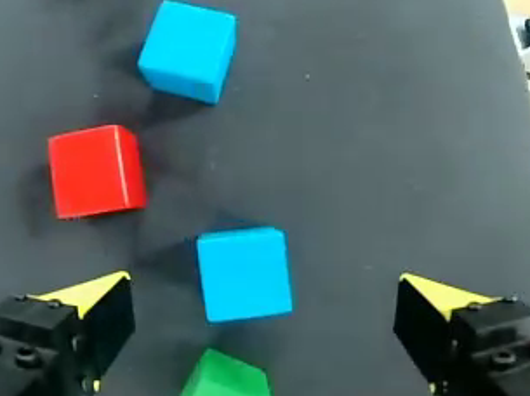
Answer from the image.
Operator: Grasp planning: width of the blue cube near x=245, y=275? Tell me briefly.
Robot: The blue cube near x=245, y=275 is approximately 1.2 inches in width.
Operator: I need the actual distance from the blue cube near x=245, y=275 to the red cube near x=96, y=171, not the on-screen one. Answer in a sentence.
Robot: The Euclidean distance from the blue cube near x=245, y=275 to the red cube near x=96, y=171 measures 2.5 inches.
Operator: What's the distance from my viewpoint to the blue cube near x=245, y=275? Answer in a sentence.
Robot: Looking through the camera, the blue cube near x=245, y=275 is about 4.8 inches away.
